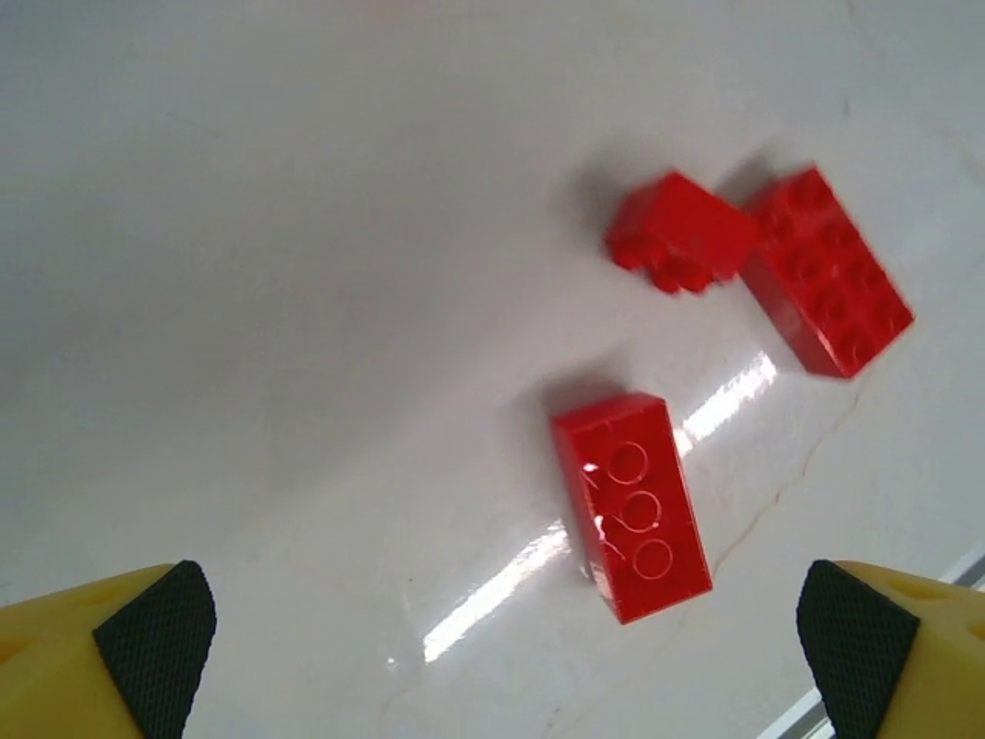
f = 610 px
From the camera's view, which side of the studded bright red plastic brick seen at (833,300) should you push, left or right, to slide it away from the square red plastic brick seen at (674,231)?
left
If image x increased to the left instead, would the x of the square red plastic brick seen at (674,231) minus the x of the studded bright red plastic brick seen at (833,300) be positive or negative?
positive
